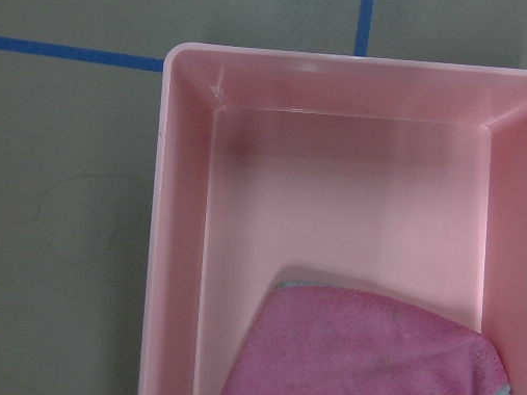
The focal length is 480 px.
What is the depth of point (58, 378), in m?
0.37
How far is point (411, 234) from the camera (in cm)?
38.1
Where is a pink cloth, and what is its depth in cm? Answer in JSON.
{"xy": [361, 370], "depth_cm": 36.0}
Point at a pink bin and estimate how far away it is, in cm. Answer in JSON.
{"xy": [356, 79], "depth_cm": 30.9}
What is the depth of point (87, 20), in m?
0.38
